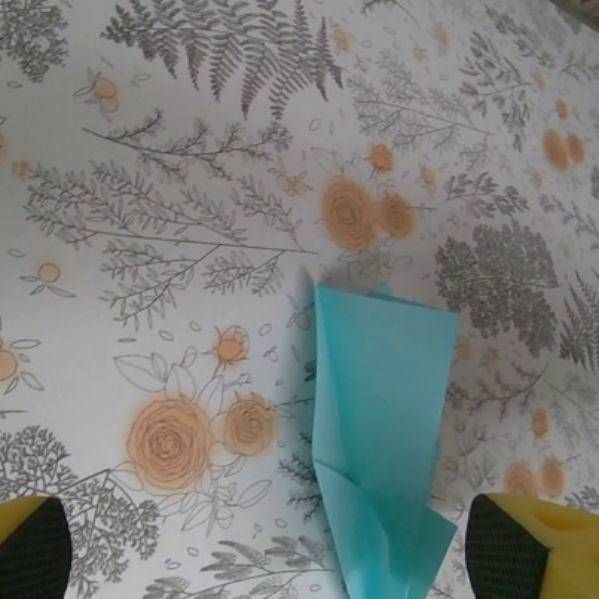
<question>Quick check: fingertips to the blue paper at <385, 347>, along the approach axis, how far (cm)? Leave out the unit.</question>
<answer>18.5</answer>
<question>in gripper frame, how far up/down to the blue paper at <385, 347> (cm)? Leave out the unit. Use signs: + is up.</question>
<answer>-7.2</answer>
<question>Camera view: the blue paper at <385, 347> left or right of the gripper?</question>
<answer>right</answer>
